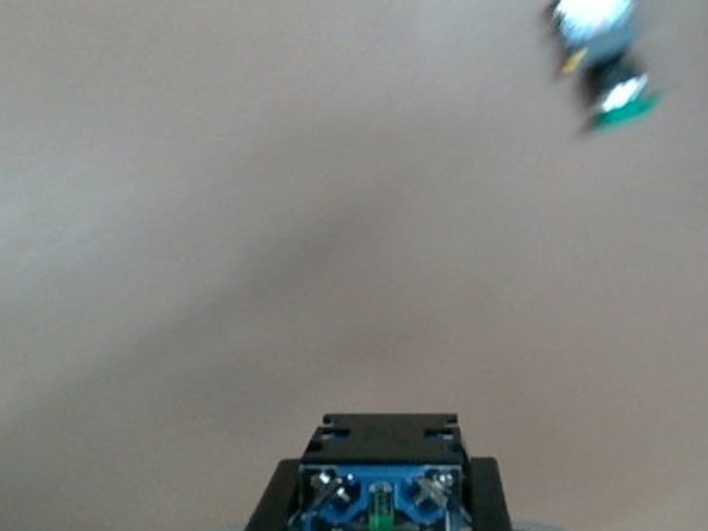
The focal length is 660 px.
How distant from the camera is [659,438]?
44.0cm

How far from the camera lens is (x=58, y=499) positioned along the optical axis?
48.9 centimetres

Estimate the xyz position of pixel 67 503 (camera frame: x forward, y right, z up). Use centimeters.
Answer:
(48.9, -20.0, -16.7)

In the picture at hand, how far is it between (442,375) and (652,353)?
0.142 m

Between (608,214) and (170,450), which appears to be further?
(170,450)

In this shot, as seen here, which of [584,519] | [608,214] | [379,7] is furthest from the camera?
[584,519]

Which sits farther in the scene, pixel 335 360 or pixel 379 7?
pixel 335 360

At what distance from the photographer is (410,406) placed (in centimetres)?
44.6

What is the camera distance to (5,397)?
466 mm

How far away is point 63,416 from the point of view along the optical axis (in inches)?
18.42

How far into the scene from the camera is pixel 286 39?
37.9 centimetres

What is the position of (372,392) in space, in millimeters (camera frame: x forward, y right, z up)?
(445, 14, -85)

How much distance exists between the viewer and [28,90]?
15.78 inches

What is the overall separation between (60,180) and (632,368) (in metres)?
0.383

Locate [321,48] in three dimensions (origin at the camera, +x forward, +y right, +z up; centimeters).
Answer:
(37.9, -1.8, 12.5)

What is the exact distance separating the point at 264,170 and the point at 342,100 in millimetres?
63

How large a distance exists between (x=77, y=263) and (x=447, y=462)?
0.353m

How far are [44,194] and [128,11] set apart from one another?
0.123 m

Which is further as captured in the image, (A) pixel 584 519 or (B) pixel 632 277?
(A) pixel 584 519

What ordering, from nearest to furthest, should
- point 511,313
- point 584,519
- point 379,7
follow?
point 379,7 < point 511,313 < point 584,519

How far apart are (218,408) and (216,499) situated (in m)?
0.074

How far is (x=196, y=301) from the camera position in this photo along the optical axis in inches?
17.11

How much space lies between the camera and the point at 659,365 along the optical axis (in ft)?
1.386
